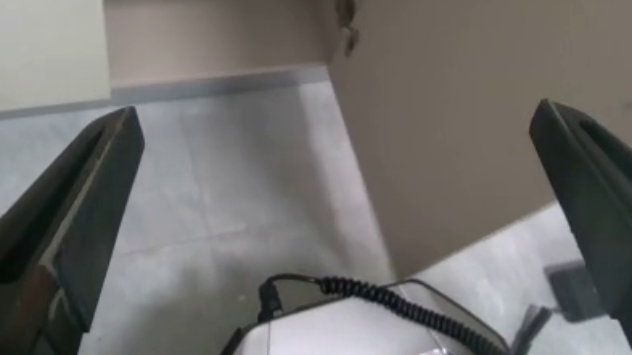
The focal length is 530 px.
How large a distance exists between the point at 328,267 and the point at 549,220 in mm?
503

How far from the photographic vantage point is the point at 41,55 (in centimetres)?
62.1

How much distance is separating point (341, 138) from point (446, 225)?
34.8cm

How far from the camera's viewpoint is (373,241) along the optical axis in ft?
3.18

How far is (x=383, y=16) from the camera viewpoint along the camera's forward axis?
0.73m

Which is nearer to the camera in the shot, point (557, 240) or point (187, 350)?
point (187, 350)

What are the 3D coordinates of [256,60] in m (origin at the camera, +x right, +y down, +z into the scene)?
(-0.095, -0.190, 0.836)

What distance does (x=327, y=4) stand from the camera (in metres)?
0.87

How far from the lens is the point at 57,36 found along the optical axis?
60.0cm

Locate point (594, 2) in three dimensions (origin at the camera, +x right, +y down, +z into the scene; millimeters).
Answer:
(237, -149, 442)

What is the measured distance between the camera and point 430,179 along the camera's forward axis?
0.72 metres

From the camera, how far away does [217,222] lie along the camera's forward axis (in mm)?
889

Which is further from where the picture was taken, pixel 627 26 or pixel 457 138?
pixel 457 138

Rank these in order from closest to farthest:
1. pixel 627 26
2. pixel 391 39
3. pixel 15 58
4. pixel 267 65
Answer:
1. pixel 627 26
2. pixel 15 58
3. pixel 391 39
4. pixel 267 65

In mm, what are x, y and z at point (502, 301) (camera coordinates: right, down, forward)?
(346, 228, 998)

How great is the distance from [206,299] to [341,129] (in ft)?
1.31

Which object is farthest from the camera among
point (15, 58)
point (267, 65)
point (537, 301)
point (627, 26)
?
point (537, 301)

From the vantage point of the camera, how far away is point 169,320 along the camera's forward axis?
0.81 meters

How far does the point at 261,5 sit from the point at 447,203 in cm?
46.3

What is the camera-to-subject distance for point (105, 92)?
741 millimetres

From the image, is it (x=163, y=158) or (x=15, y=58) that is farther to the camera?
(x=163, y=158)

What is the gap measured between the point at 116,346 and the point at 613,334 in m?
0.90

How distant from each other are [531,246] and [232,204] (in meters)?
0.60
